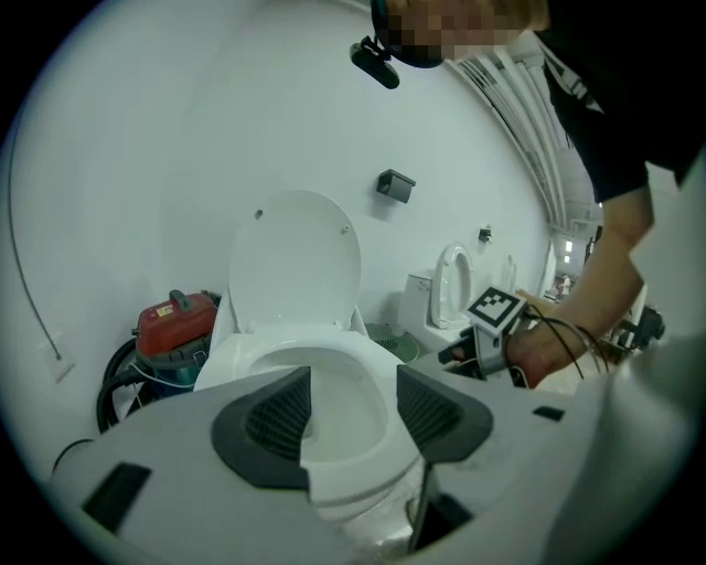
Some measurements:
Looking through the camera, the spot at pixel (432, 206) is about 1008 mm away.
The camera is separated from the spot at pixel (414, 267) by 1087 mm.
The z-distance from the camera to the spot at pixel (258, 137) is 537 mm.
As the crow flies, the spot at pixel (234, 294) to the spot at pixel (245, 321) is 78 mm.
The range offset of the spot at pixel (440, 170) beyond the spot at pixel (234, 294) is 574 mm.
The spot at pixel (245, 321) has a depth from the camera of 385 mm.
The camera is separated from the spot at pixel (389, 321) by 1142 mm.
